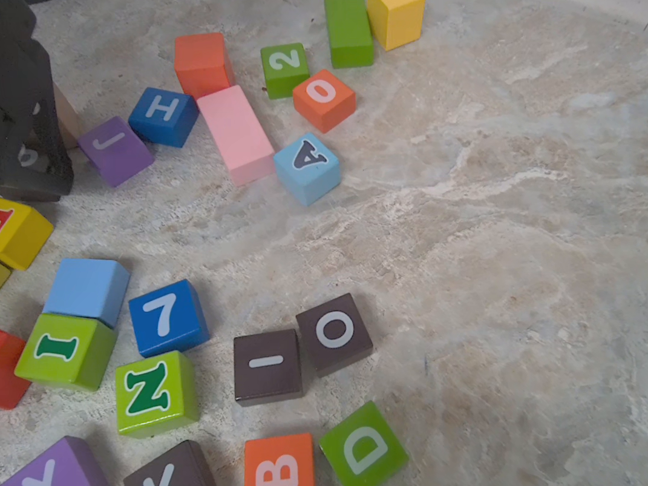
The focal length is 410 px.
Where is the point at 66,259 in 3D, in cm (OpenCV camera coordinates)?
(-13.4, 1.0, 23.3)

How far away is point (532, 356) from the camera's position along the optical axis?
0.654 ft

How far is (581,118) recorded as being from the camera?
0.903ft

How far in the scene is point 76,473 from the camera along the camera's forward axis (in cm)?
17.8

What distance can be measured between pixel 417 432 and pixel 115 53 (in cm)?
33.0

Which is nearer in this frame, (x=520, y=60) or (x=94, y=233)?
(x=94, y=233)

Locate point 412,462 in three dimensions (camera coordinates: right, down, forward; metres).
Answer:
(0.042, 0.097, 0.180)

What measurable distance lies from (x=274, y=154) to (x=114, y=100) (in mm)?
134

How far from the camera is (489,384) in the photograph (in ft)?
0.638

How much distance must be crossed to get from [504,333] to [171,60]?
0.297 m

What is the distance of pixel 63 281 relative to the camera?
226 millimetres

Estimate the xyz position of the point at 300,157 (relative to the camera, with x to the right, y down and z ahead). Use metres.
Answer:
(-0.012, -0.045, 0.251)

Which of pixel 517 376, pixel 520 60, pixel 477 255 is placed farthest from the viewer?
pixel 520 60

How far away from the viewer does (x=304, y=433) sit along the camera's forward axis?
178mm

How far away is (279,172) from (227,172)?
0.125 ft

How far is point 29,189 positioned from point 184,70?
0.360ft

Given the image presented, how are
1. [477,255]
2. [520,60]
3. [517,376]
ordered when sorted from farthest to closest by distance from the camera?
[520,60]
[477,255]
[517,376]

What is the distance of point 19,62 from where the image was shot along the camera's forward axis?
7.86 inches

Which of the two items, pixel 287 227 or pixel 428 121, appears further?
pixel 428 121

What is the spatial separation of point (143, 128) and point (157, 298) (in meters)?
0.118

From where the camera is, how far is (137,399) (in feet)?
0.613

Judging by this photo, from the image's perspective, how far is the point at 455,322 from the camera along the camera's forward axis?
0.697 feet

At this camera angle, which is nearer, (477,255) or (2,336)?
(2,336)
